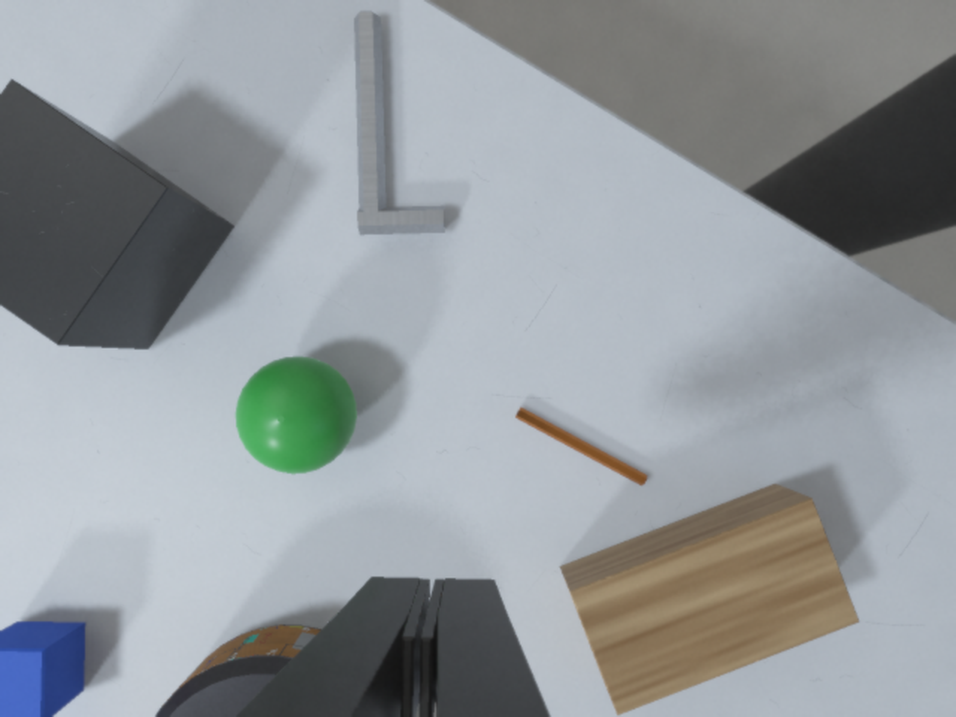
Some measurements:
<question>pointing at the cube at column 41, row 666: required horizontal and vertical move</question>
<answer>5.4 inches left, then 2.1 inches down</answer>
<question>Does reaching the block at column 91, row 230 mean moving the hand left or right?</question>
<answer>left</answer>
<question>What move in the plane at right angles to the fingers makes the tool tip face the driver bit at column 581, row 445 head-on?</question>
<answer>1.7 inches right, then 0.7 inches up</answer>
